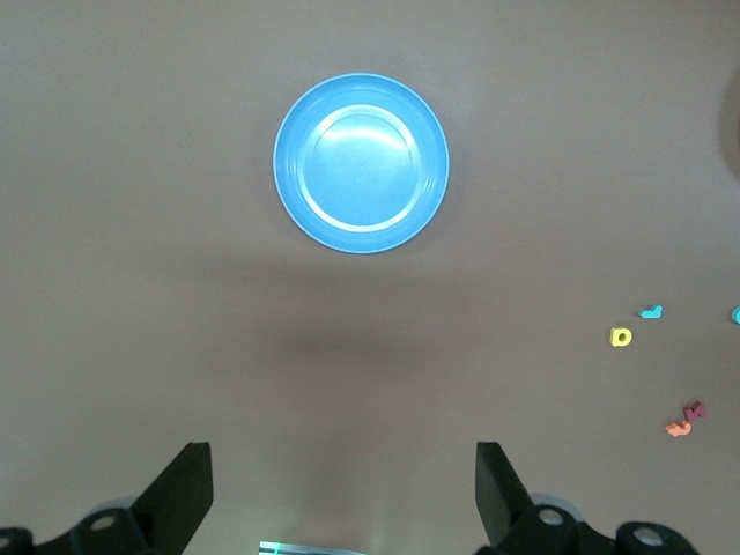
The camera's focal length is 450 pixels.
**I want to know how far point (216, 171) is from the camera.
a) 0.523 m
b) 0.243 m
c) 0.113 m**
a)

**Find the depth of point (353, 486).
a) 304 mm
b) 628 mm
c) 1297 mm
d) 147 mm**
b)

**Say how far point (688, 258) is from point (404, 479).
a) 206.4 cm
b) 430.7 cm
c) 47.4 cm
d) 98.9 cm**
c)

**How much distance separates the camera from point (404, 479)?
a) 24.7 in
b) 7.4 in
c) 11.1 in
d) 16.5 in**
a)

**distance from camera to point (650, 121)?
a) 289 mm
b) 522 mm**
b)

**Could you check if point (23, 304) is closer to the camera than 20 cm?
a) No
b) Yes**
a)

